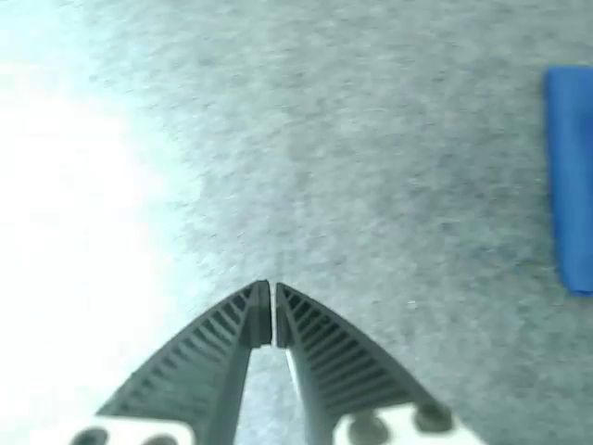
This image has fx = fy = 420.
Of the surface at (25, 74) and the surface at (532, 108), which lies nearer to the camera?
The surface at (532, 108).
Estimate how far from the lens the surface at (15, 375) is.
330 millimetres.
Say how far the blue shirt at pixel (569, 176) is from the surface at (488, 184).
47 millimetres.
Estimate the camera's range to the surface at (488, 184).
284 millimetres.
For this image, is the surface at (138, 364) less than 200 millimetres away from the camera? Return a boolean.
False
Tell me which of the blue shirt at pixel (569, 176) and the surface at (331, 332) is more distant from the lens.
The blue shirt at pixel (569, 176).
